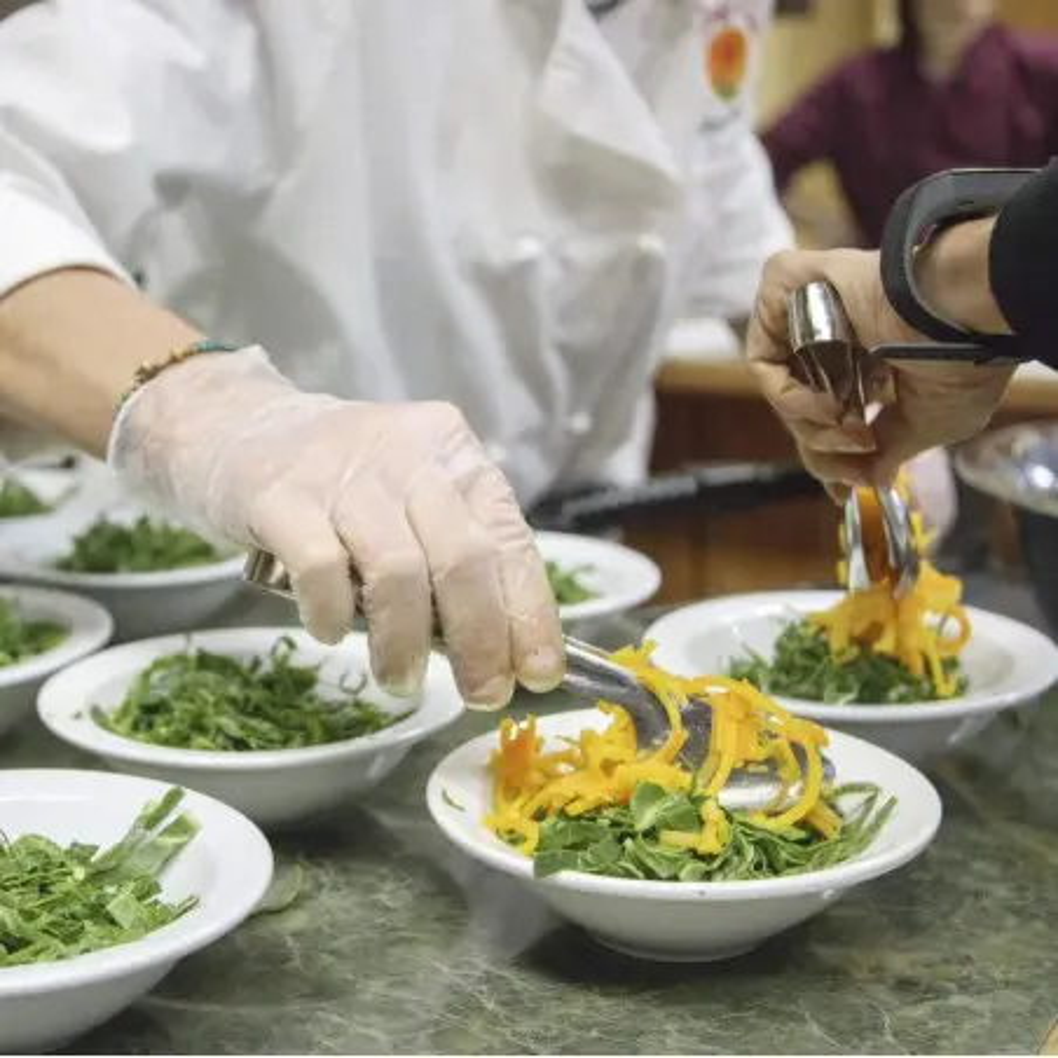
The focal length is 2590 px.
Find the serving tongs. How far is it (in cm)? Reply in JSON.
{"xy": [614, 691], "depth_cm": 92.8}
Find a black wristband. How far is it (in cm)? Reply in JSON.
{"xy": [928, 223], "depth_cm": 95.1}
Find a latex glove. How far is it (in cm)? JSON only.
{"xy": [354, 513], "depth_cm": 89.3}
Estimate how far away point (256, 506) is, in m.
0.91
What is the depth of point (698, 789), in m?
0.90
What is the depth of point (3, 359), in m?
1.05
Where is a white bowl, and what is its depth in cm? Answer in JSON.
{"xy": [684, 902], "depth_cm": 83.1}
